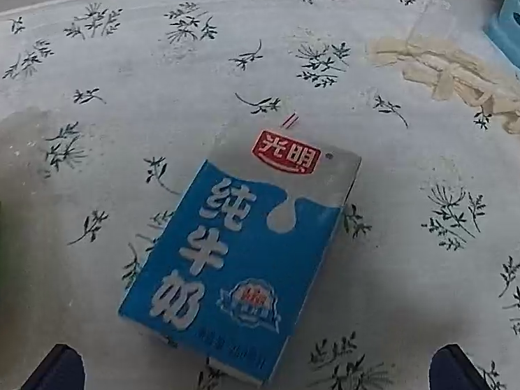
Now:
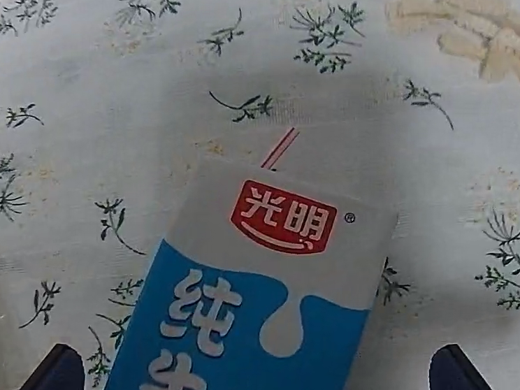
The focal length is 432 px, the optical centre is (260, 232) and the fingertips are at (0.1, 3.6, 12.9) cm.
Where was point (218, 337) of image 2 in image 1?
[238, 219]
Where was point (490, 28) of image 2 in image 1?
[442, 63]
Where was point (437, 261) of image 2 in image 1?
[393, 213]
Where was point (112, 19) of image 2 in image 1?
[164, 37]
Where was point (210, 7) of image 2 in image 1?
[239, 37]
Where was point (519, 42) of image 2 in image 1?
[463, 73]
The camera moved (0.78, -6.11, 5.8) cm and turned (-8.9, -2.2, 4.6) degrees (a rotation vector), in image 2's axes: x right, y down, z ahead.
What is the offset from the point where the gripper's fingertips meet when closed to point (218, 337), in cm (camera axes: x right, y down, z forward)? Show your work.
In image 1: (238, 219)
Lens distortion: small
With the camera's turn undone = (238, 219) rotated by (8.9, 2.2, -4.6) degrees = (251, 152)
Shift in y = 152 - 337 = -185 px
Pixels from centre = 152 - 232 = -80 px
Depth = (focal length * move down - pixels from centre * move ahead) / shift = (432 * (-6.11) - (-80) * 5.8) / (-185) = (-2639.52 - (-464)) / (-185) = -2175.52 / (-185) = 11.8 cm
Right of the camera = (x - centre x) * depth / focal length = (218 - 260) * 11.8 / 432 = -1.1 cm
Down from the camera = (y - centre y) * depth / focal length = (337 - 232) * 11.8 / 432 = 2.9 cm
From the fingertips = (right, down, depth) - fingertips = (-1.1, 2.9, 11.8) - (0.1, 3.6, 12.9) = (-1.2, -0.7, -1.1) cm
Between the fingers? yes
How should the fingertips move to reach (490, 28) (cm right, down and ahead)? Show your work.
In image 1: (442, 63)
Lens distortion: too large to triangulate
Estimated depth ~ 17.2 cm
Right of the camera ~ 11.2 cm
Down from the camera ~ -10.0 cm
From the fingertips = (right, down, depth) - fingertips = (11.2, -10.0, 17.2) - (0.1, 3.6, 12.9) = (11.1, -13.6, 4.3) cm
Between the fingers? no
